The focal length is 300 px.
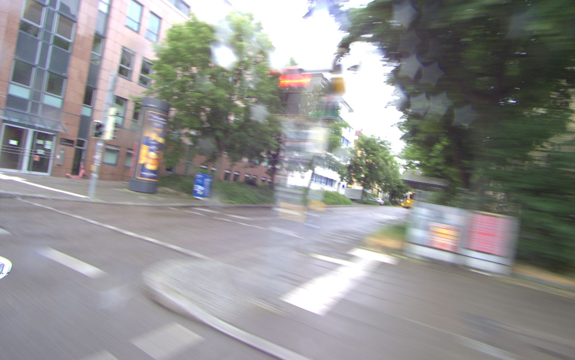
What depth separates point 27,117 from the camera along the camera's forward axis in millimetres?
16472

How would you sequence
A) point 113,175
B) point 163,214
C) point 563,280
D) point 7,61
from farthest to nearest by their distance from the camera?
point 113,175, point 7,61, point 163,214, point 563,280

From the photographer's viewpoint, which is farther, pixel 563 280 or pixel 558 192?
pixel 558 192

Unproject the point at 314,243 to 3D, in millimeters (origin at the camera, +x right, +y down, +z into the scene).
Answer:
(706, 1485, 8296)

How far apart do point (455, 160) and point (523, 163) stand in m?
14.4

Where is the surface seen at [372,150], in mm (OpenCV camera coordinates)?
(13688, -5925, 48306)

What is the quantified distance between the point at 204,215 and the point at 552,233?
10102mm

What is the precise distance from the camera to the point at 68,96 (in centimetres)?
1800

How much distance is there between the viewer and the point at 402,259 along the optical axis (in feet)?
24.6

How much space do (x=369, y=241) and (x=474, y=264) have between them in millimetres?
2612

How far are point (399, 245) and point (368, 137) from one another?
44.1m

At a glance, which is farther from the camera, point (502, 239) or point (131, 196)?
point (131, 196)

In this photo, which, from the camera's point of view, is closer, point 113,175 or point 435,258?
point 435,258

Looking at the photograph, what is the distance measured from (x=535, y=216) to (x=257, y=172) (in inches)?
1240

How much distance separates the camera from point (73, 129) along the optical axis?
18.4 meters

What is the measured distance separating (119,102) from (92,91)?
1820 mm

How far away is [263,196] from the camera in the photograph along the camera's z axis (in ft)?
65.3

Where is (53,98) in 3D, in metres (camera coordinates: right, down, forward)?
(-13.92, -5.11, 17.48)

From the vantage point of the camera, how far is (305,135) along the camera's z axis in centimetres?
380

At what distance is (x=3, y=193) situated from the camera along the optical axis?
31.9 ft

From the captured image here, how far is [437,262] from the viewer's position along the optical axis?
760cm

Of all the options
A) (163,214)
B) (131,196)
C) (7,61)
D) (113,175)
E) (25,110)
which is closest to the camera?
(163,214)

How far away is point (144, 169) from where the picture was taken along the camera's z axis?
15.4 metres
